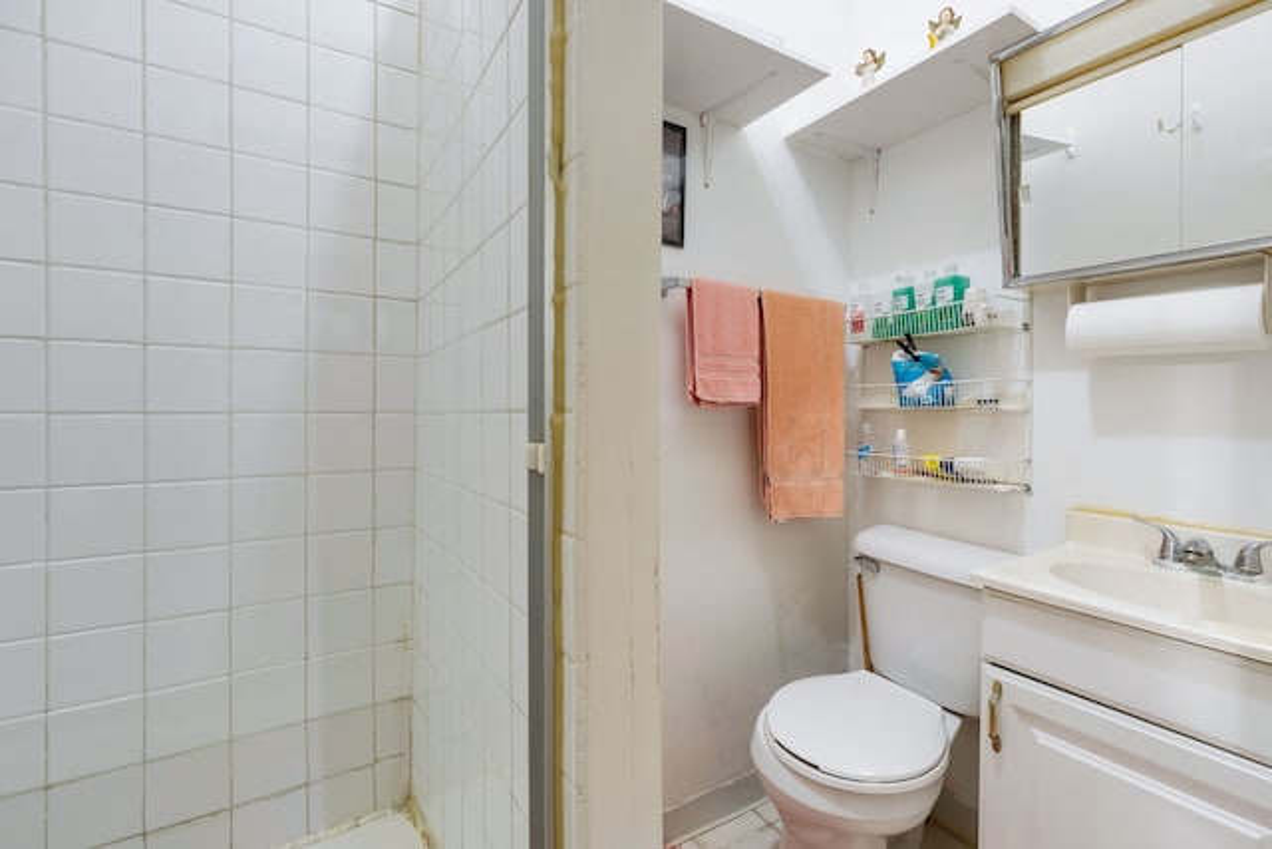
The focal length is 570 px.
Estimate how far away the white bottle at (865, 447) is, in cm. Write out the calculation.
Edge pixels: (867, 421), (865, 472)
True size ≈ 15.5 cm
Size in the image = √((867 − 865)² + (472 − 421)²) = 51 px
Distance = focal length × true size ÷ size in the image = 570 × 15.5 ÷ 51 = 173.2 cm
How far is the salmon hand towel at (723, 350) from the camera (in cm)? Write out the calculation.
Edge pixels: (724, 282), (723, 406)
True size ≈ 32.5 cm
Size in the image = √((724 − 723)² + (406 − 282)²) = 124 px
Distance = focal length × true size ÷ size in the image = 570 × 32.5 ÷ 124 = 149.4 cm
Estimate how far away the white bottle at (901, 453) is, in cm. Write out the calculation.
Edge pixels: (899, 427), (902, 474)
True size ≈ 13.6 cm
Size in the image = √((902 − 899)² + (474 − 427)²) = 47 px
Distance = focal length × true size ÷ size in the image = 570 × 13.6 ÷ 47 = 164.9 cm
